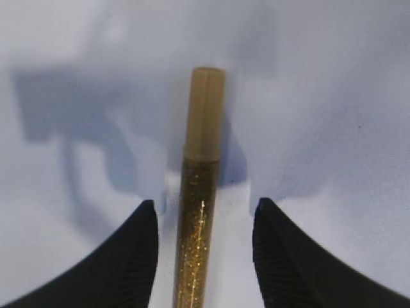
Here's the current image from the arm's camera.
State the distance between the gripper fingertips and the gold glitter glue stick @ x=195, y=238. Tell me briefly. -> From the end effector fingertips to the gold glitter glue stick @ x=195, y=238 it is 1.3 centimetres.
